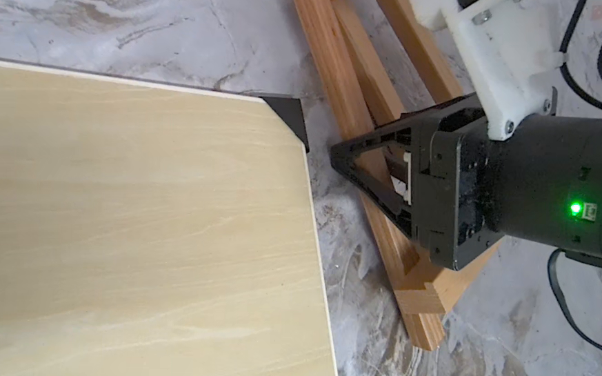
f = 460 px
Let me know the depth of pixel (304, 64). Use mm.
about 329mm
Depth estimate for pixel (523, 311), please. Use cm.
about 43.2cm
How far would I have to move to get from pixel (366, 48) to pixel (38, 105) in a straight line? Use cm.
about 23.3cm
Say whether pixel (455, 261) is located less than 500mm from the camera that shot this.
yep
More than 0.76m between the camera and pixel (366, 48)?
nope
